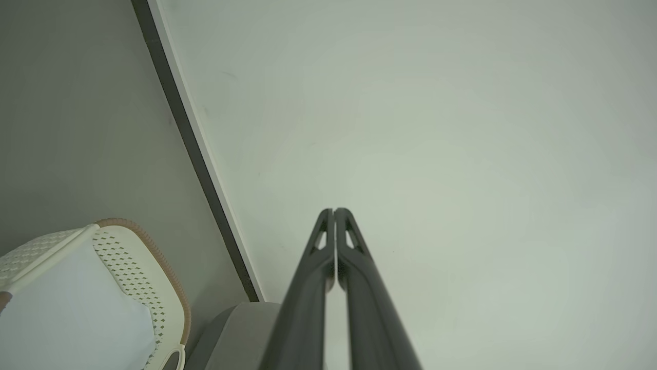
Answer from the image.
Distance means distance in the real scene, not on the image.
distance from pixel (264,97) to pixel (344,137) is roughly 23.8 cm
Of pixel (113,119) and pixel (169,100), the shallower in depth is pixel (113,119).
The depth offset of pixel (264,97) relative to pixel (93,241) is 25.3 cm.
The photo places pixel (402,252) at a depth of 86.1 cm.
Pixel (344,137) is at a depth of 69.0 cm.
The estimated distance from pixel (390,113) to pixel (113,119) is 63.7 cm.
Pixel (169,100) and pixel (402,252) are 84.7 cm apart.
From where the picture was taken, pixel (390,113) is about 65.2 cm away.
